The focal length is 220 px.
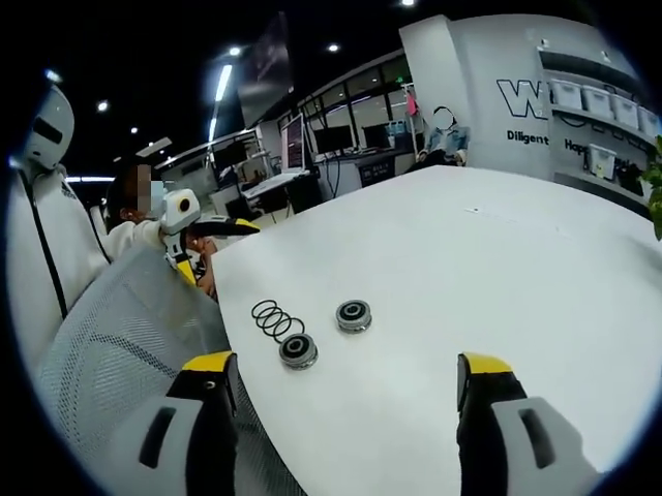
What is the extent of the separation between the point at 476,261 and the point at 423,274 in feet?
0.311

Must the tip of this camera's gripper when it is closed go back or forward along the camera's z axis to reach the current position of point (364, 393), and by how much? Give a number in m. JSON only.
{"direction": "forward", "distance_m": 0.051}

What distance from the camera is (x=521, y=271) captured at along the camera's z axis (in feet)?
0.827

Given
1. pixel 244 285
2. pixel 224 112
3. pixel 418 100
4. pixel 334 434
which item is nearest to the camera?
pixel 334 434

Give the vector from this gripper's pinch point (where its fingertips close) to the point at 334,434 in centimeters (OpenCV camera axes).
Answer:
(-0.9, 9.6, 1.7)

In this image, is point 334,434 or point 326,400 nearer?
point 334,434

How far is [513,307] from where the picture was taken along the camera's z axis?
206 millimetres

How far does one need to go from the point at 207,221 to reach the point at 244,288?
0.475 ft

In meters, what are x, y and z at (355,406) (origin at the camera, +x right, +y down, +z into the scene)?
(0.014, 0.140, 0.165)

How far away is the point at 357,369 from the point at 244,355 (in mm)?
147

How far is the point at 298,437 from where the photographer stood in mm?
143

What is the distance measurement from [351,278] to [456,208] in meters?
0.358

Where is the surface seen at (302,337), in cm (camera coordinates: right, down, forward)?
(-4.3, 9.5, 23.3)

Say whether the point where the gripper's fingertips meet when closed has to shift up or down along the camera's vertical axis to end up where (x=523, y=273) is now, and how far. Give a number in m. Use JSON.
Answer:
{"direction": "up", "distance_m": 0.032}

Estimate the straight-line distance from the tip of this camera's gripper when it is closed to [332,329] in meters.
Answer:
0.139

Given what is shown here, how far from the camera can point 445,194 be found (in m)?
0.609

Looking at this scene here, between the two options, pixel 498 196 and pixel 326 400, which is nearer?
pixel 326 400

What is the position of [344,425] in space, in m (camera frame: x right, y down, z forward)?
(0.004, 0.151, 0.150)

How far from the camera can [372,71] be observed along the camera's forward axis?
2864mm

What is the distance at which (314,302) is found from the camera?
312 mm

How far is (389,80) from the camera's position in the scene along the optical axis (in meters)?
2.770

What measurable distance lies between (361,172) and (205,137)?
173.72 inches

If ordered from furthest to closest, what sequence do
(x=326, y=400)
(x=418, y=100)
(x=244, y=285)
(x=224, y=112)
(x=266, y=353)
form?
(x=224, y=112) → (x=418, y=100) → (x=244, y=285) → (x=266, y=353) → (x=326, y=400)

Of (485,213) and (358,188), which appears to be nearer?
(485,213)

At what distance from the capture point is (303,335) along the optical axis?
0.775 feet

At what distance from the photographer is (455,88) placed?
5.384 ft

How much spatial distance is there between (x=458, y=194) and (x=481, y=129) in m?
1.921
